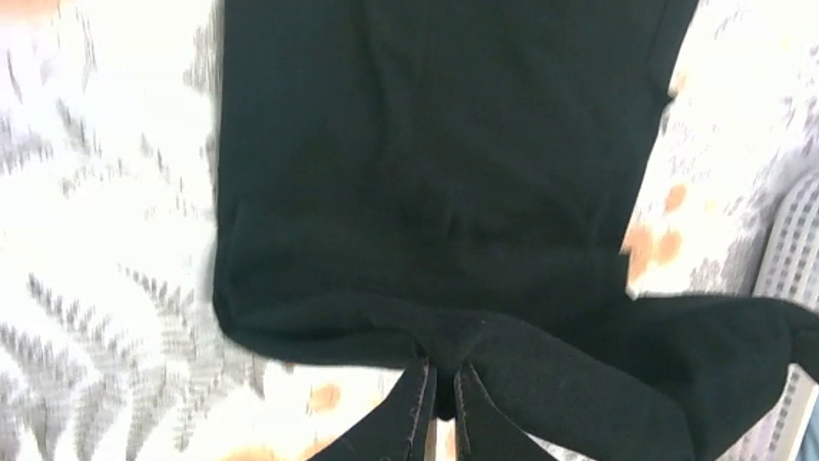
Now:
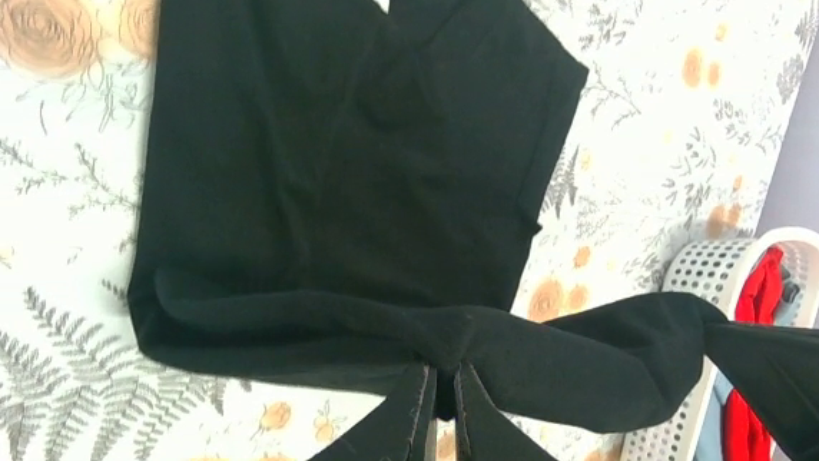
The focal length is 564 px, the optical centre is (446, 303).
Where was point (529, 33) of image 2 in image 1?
out of view
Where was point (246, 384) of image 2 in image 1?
[290, 368]
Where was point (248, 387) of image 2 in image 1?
[290, 370]
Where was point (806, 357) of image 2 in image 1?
out of view
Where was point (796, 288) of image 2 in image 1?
out of view
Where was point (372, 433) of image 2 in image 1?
on the gripper
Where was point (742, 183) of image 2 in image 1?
out of view
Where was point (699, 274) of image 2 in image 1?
out of view
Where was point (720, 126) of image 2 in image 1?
out of view
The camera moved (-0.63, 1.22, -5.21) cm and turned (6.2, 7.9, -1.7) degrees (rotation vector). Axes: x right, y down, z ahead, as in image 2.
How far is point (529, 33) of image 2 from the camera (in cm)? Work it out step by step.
Match in image 1: out of view, so can't triangulate
Depth ≈ 37.6 cm
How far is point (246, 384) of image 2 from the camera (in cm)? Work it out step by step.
Match in image 1: (290, 368)
Lens distortion: small
Corrected for the turn = (290, 368) rotated by (-6.2, -7.9, 1.7) degrees = (195, 430)
Parallax in x = 195 - 246 = -51 px
Pixels from centre = 195 - 446 = -251 px
Depth = (focal length × move right - pixels from centre × move ahead) / parallax = (564 × (-0.63) - (-251) × (-5.21)) / (-51) = (-355.32 - 1307.71) / (-51) = -1663.03 / (-51) = 32.6 cm
